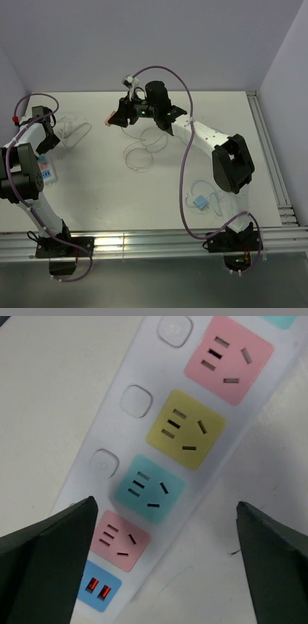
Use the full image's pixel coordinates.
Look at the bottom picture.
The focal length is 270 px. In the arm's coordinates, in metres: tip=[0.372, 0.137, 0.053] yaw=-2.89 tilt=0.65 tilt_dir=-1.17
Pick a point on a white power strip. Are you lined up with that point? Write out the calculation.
White power strip: at (164, 431)
Spot straight below the gripper: (169, 498)
Error right in the picture ≈ -0.003 m
Error up in the picture ≈ 0.040 m
Picture right, in the arm's axes = (cos(yaw), sin(yaw)) = (cos(-2.89), sin(-2.89)) = (-0.969, -0.249)
Picture up, in the arm's axes = (-sin(yaw), cos(yaw)) = (0.249, -0.969)
Move = error right * picture right + error up * picture up = -0.003 * (-0.969, -0.249) + 0.040 * (0.249, -0.969) = (0.013, -0.038) m
Target = tip + move = (0.372, 0.137) + (0.013, -0.038) = (0.385, 0.099) m
Distance to move = sqrt(0.013^2 + (-0.038)^2) = 0.040 m
Lined up (within 0.02 m)? 0.040 >= 0.02, so no
